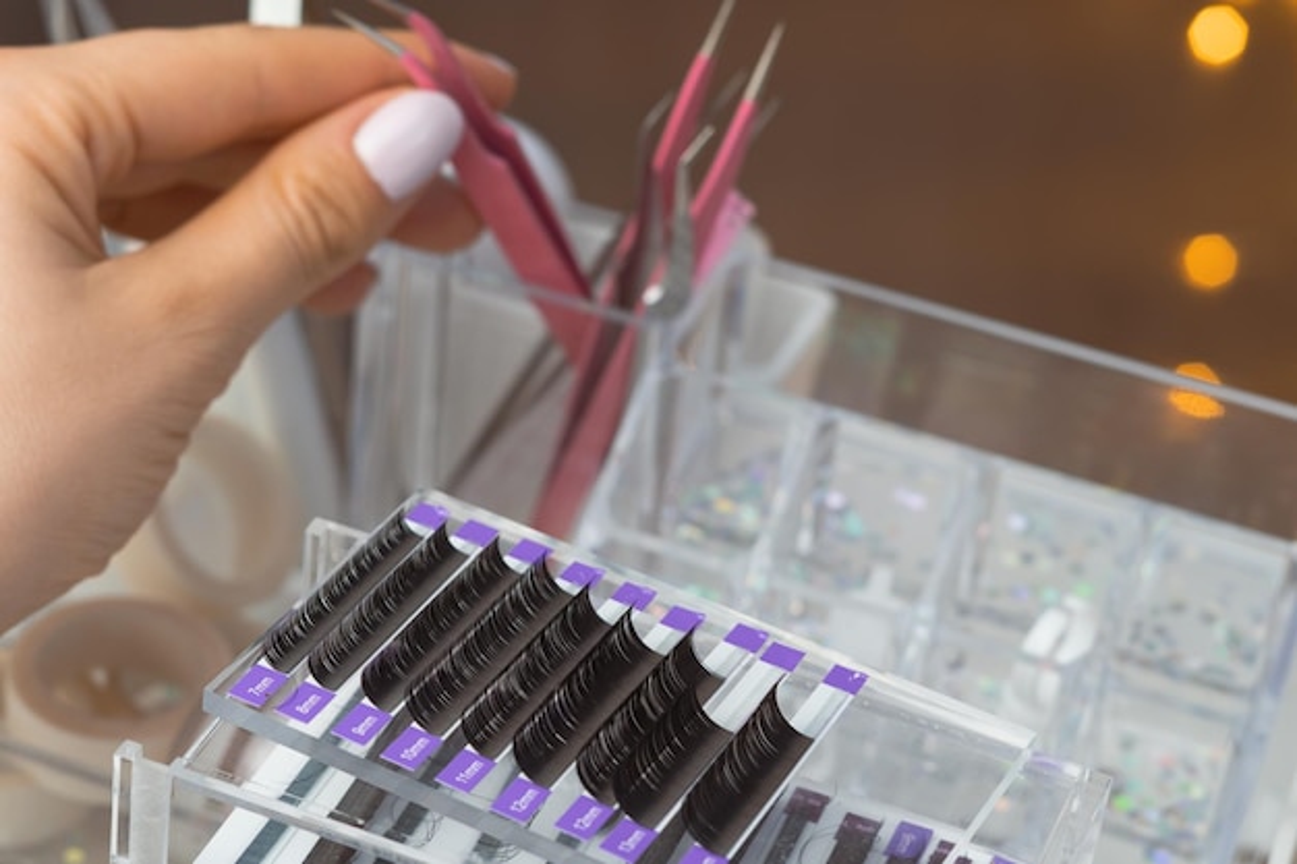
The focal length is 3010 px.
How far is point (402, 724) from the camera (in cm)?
46.8
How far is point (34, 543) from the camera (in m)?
0.561
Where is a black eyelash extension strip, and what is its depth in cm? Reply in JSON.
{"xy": [494, 645], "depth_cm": 47.7}
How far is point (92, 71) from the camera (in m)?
0.605
